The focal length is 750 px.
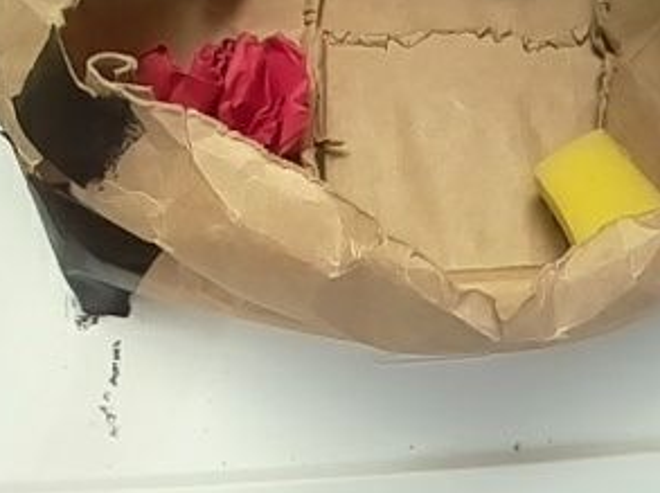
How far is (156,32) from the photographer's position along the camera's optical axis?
299 mm

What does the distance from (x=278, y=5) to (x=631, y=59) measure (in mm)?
136

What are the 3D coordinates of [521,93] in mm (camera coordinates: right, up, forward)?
(72, 58, 288)

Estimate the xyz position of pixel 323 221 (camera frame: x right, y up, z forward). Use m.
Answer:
(-0.001, 0.005, 0.159)

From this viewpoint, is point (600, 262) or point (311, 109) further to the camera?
point (311, 109)

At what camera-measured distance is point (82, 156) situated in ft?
0.565

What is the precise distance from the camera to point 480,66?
291 millimetres

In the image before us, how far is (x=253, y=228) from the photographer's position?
0.536 ft

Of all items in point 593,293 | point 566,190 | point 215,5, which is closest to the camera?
point 593,293

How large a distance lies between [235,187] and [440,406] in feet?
0.459

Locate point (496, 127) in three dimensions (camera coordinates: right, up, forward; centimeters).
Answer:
(6.2, 4.5, 28.5)

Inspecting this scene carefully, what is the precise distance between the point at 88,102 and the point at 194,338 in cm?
13.3

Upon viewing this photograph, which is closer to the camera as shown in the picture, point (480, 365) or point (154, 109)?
point (154, 109)

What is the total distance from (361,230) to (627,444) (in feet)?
0.537

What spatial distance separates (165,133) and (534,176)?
0.138 m

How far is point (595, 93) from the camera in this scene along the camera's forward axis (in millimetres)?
286

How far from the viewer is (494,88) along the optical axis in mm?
288

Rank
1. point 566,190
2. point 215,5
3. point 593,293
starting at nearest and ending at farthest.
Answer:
1. point 593,293
2. point 566,190
3. point 215,5

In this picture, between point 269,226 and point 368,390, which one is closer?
point 269,226

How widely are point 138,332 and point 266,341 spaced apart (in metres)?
0.049

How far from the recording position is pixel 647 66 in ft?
0.949

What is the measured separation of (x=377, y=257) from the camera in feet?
0.508

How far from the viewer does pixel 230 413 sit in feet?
0.890
